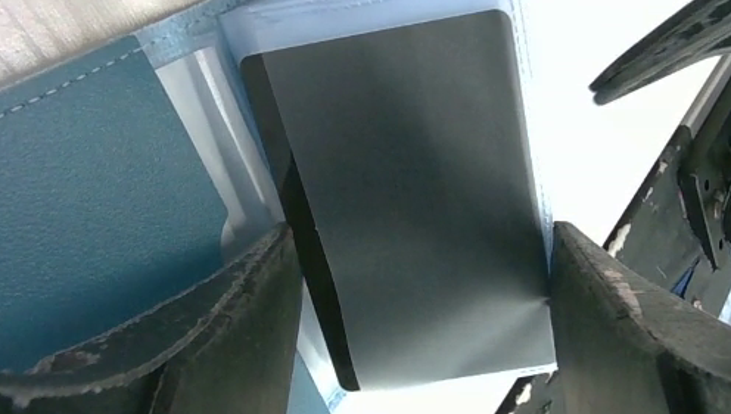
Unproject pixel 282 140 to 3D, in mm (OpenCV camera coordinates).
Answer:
(-17, -14, 132)

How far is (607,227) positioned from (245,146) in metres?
0.178

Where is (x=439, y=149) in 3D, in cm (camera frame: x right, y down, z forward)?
(1.5, -1.2, 12.7)

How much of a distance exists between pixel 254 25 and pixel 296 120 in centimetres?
2.0

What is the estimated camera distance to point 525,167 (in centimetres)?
12.6

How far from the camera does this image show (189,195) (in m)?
0.136

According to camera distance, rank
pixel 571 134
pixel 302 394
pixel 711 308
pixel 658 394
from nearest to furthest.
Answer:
1. pixel 658 394
2. pixel 302 394
3. pixel 571 134
4. pixel 711 308

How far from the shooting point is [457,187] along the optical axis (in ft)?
0.427

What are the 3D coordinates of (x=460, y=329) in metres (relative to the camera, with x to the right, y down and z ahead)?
(0.022, 0.027, 0.144)

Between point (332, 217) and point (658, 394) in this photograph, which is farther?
point (332, 217)

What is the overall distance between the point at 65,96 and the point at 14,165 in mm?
15

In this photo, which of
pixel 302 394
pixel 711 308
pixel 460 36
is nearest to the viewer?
pixel 460 36

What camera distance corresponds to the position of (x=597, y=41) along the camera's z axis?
0.810 feet

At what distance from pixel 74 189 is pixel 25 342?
28 mm

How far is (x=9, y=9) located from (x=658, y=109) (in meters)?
0.263

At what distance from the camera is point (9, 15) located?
0.384ft

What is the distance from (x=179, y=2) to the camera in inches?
5.35

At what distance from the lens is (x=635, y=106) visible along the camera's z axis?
272mm

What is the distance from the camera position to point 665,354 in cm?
7.2

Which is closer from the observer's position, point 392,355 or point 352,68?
point 352,68

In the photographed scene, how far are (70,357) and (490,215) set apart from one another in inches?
3.17

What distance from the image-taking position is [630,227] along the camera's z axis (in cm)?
27.4

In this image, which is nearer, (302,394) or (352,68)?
(352,68)
